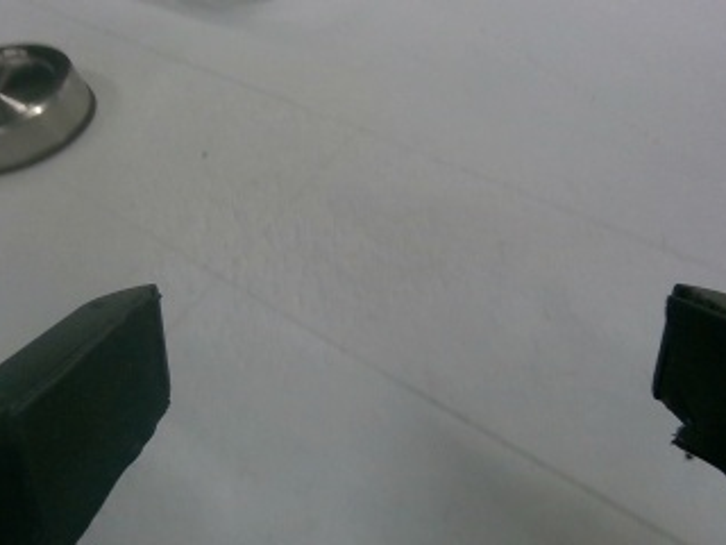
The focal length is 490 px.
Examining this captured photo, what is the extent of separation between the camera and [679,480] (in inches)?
5.27

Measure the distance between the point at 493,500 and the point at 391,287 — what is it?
0.243 feet

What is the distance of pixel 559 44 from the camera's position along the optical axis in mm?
249

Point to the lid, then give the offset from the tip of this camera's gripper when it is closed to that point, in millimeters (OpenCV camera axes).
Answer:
[1, 105], offset (-170, -81, 105)

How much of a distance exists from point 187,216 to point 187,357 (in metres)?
0.06

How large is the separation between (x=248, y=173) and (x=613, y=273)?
0.15 m

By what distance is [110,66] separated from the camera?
0.26m

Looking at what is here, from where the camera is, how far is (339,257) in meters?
0.18

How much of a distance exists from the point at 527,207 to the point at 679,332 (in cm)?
11.3

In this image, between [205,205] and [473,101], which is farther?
[473,101]

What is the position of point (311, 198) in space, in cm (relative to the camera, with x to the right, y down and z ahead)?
(-2.0, -3.0, 20.0)

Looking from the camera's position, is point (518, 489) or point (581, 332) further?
point (581, 332)

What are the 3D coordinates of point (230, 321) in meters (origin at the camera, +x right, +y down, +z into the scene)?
(-0.046, 0.017, 0.170)

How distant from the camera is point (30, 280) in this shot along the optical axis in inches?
7.29

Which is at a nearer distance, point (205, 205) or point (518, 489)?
point (518, 489)

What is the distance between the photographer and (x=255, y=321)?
17.0cm

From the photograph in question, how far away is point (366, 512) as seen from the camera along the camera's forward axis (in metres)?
0.14

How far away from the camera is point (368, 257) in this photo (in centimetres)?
18.2
